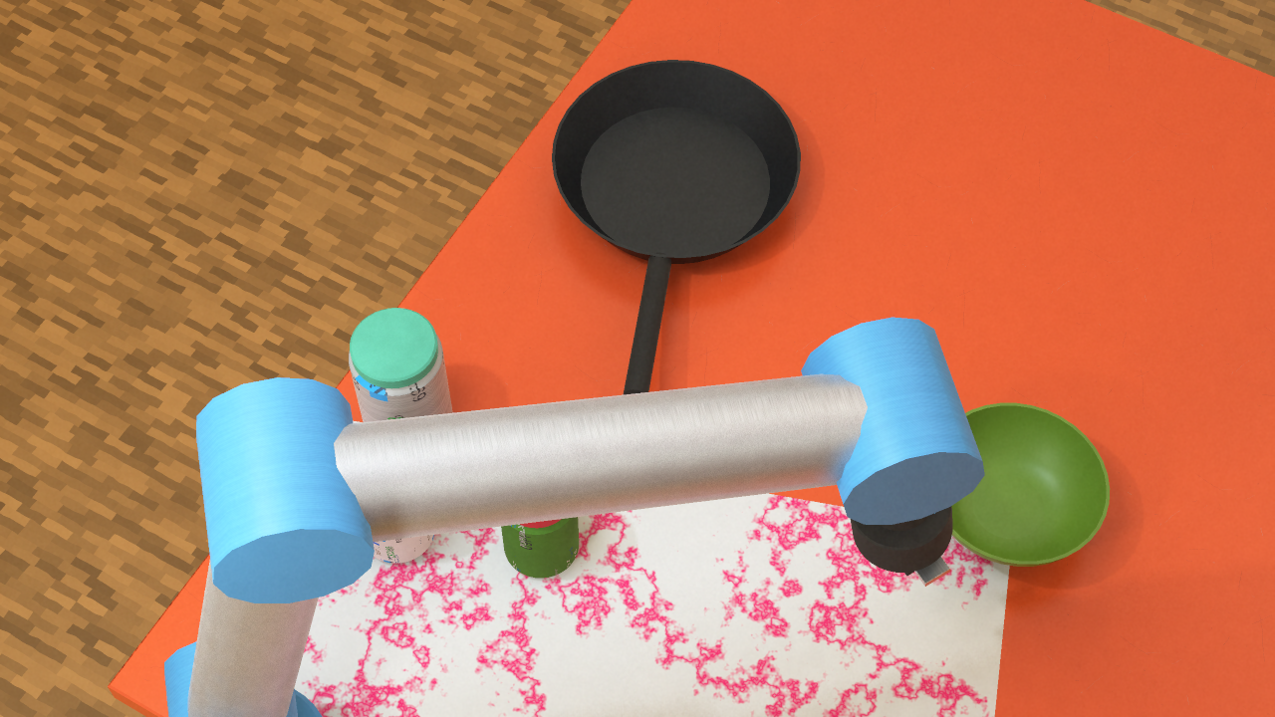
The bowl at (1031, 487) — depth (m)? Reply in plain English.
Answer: Approximately 1.64 m.
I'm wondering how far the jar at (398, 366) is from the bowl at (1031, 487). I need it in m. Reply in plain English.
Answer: Just about 0.57 m.
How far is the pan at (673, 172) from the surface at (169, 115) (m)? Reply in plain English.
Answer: roughly 1.48 m
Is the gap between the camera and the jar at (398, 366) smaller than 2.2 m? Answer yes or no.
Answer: Yes.
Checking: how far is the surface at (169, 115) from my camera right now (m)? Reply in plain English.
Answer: About 3.05 m from the camera.
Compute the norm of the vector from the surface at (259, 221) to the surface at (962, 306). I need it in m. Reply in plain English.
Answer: 1.50 m
